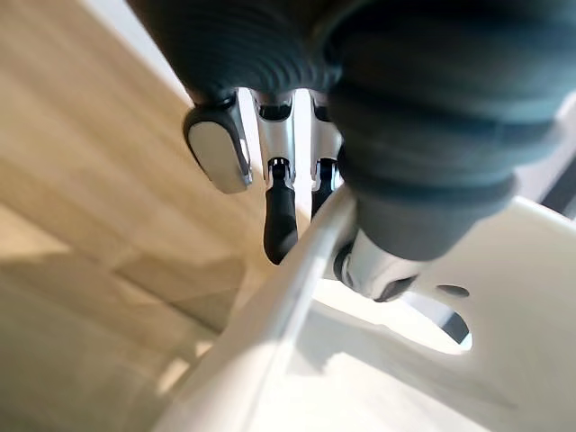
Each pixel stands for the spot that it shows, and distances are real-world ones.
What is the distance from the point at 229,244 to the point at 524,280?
0.131 metres

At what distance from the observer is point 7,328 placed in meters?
0.073

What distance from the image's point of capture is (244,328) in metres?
0.070

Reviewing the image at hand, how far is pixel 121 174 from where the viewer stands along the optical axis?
0.336 ft

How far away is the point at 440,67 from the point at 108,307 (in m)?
0.116

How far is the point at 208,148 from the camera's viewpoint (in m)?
0.101

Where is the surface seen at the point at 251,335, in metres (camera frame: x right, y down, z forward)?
(-0.010, 0.026, 0.063)

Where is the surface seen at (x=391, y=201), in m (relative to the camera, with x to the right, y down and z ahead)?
(0.022, -0.005, 0.062)

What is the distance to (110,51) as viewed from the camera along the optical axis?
0.099m

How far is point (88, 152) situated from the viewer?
3.77 inches

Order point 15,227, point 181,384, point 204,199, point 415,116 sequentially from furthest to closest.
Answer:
point 204,199
point 181,384
point 15,227
point 415,116

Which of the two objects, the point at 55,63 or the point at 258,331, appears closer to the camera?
the point at 258,331

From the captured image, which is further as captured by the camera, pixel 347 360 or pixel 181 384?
pixel 347 360

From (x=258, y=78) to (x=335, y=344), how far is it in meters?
0.129

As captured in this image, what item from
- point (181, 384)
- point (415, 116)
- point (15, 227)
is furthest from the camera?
point (181, 384)

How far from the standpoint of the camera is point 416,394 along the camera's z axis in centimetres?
14.3

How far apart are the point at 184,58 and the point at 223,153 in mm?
40

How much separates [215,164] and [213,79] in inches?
1.57

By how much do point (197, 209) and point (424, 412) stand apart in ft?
0.506

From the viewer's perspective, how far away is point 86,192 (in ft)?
0.310

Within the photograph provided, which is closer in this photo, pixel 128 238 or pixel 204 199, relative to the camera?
pixel 128 238

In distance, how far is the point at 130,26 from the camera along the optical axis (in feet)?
0.335

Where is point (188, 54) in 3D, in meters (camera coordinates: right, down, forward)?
(-0.025, -0.039, 0.062)
